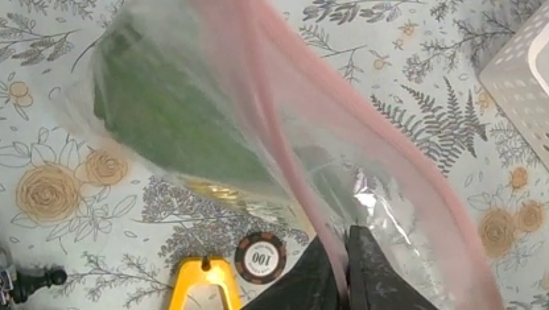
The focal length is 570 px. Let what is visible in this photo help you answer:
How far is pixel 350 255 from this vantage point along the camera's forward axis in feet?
0.388

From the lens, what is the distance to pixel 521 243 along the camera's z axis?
1.654 feet

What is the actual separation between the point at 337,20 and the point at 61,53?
20.5 centimetres

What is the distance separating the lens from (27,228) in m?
0.402

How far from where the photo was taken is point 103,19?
16.35 inches

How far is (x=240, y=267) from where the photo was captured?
1.431 ft

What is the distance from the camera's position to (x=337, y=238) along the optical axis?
5.13 inches

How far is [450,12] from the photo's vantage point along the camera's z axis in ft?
1.592

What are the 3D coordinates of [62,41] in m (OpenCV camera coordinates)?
(-0.141, -0.077, 0.409)

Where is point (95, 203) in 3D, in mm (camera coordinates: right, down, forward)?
(-122, 34, 413)

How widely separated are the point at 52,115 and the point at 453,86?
1.044 feet

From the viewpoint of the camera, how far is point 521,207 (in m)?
0.504

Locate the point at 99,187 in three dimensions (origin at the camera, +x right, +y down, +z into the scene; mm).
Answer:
(-119, 23, 414)

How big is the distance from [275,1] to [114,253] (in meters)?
0.222

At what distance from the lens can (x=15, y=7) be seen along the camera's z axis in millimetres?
402

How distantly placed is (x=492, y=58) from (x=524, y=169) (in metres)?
0.108
